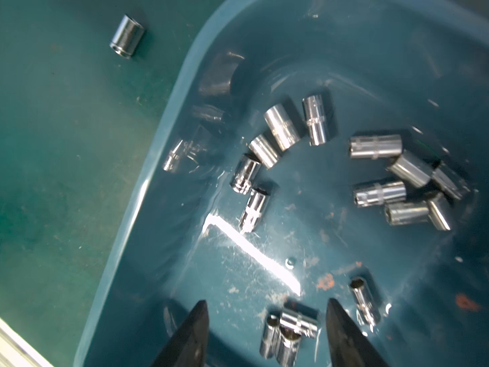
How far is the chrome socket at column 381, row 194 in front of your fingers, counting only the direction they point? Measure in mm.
Looks like 53 mm.
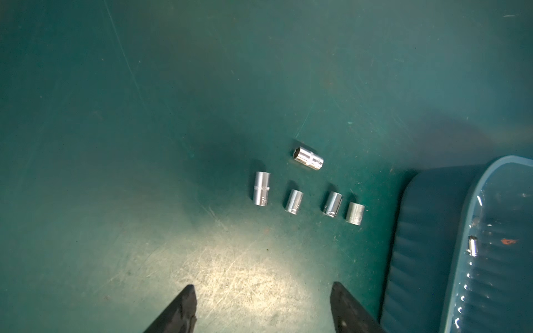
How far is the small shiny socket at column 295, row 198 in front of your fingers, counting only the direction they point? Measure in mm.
Looks like 70 mm.
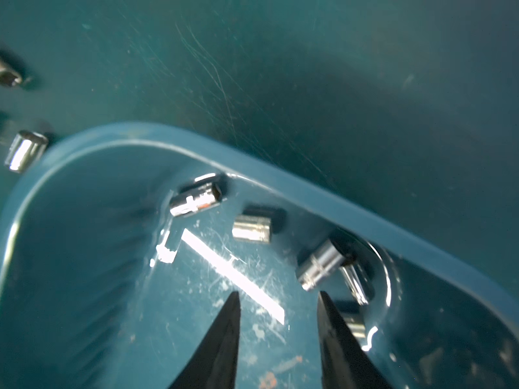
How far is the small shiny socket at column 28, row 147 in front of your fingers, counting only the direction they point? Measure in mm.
Looks like 55 mm.
